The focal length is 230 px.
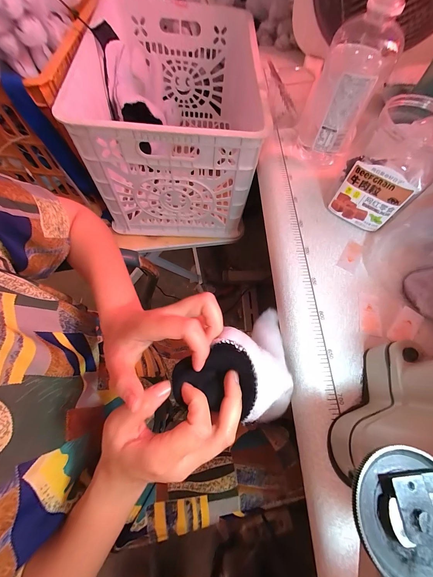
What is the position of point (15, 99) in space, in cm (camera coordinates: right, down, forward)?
(-33.3, -31.3, 39.8)

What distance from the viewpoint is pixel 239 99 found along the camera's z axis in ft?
2.281

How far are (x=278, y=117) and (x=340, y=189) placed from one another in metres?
0.236

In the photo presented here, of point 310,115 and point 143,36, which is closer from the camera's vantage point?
point 310,115

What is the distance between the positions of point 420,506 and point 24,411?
29.7 centimetres

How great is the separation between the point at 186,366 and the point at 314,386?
0.534 ft

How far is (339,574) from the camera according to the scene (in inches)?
8.08

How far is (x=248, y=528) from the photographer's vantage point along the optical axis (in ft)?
2.374

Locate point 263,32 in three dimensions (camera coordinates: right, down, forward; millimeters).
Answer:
(116, -615, 573)

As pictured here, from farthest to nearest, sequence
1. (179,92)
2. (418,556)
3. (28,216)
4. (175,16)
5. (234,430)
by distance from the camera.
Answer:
1. (179,92)
2. (175,16)
3. (28,216)
4. (234,430)
5. (418,556)

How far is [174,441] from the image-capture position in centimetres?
16.6

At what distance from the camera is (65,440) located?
244 millimetres

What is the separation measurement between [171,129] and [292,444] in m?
0.551

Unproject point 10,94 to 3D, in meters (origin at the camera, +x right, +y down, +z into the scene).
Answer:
(-0.336, -0.316, 0.392)

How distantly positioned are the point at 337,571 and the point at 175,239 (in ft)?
1.961

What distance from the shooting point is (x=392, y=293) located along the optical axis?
12.37 inches

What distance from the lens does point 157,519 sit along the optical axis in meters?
0.334

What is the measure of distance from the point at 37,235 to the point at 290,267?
32.0 centimetres

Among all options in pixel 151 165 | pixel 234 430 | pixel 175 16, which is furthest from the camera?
pixel 175 16

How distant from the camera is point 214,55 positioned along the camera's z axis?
624mm

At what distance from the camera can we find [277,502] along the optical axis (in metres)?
0.362

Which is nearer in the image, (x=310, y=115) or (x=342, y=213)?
(x=342, y=213)

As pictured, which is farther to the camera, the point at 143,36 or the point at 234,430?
the point at 143,36
